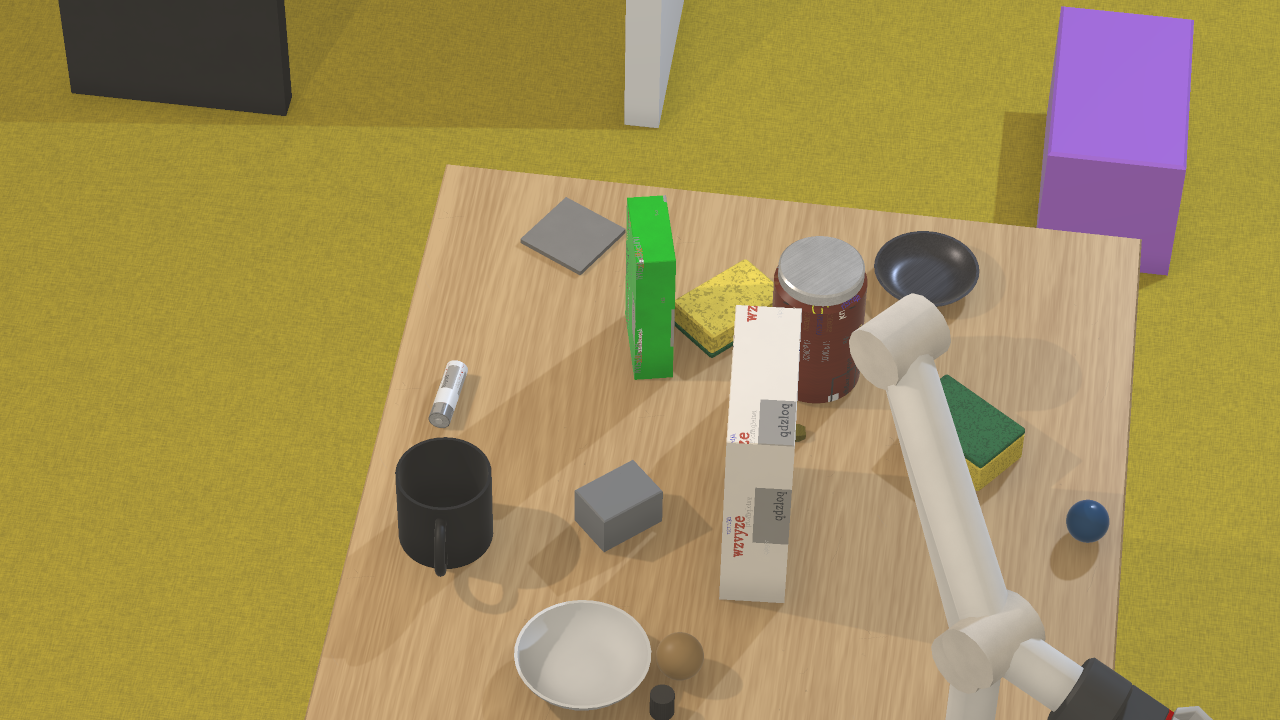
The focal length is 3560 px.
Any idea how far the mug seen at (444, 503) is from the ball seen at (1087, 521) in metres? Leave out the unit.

0.59

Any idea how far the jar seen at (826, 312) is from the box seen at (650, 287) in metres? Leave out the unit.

0.17

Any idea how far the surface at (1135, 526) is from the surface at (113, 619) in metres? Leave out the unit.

1.28

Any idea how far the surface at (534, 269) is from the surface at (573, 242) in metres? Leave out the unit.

0.05

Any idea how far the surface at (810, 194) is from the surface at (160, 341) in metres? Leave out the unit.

0.91

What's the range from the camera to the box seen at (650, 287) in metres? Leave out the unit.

3.32

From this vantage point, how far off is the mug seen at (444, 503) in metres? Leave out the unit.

3.30

